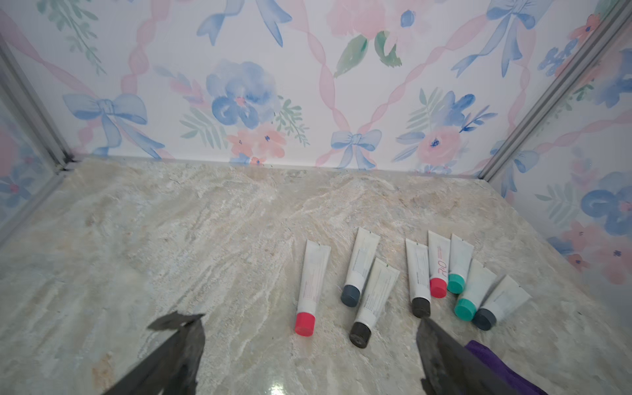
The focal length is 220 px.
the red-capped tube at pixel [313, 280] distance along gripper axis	186mm
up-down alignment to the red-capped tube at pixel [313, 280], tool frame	down 169mm
